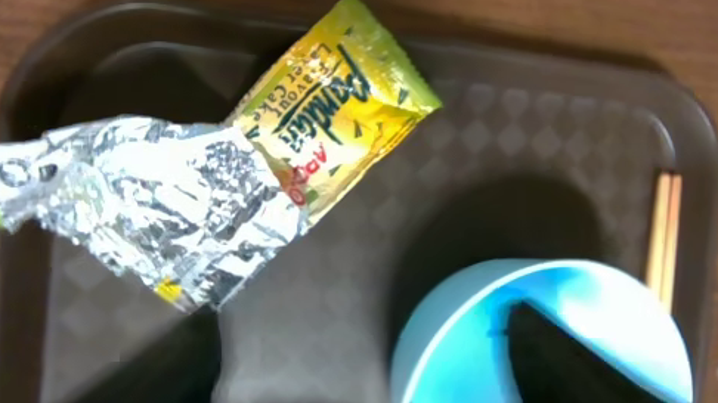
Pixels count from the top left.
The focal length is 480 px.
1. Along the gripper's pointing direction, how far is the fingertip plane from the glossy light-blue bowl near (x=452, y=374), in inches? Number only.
3.1
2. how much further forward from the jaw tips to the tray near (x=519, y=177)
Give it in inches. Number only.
4.8
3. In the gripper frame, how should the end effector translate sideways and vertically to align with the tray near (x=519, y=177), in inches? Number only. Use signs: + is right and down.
(2.9, 1.3)
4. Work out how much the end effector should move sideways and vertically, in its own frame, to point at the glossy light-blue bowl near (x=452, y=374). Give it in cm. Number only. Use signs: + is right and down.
(4.3, 11.0)
